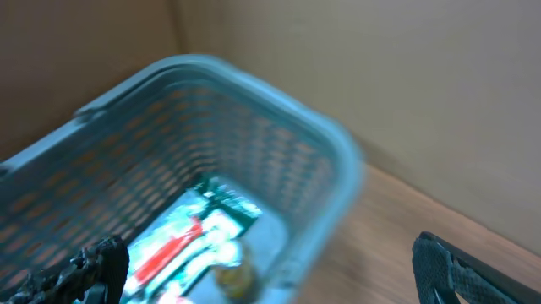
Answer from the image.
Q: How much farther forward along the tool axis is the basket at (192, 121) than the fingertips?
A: 12.8 in
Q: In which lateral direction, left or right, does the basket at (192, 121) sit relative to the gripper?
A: left
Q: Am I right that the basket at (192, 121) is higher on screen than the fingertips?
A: yes
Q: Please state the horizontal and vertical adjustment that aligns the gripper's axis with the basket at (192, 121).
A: 4.7 in to the left, then 2.7 in down
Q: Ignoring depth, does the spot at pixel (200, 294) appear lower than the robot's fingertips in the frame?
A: yes
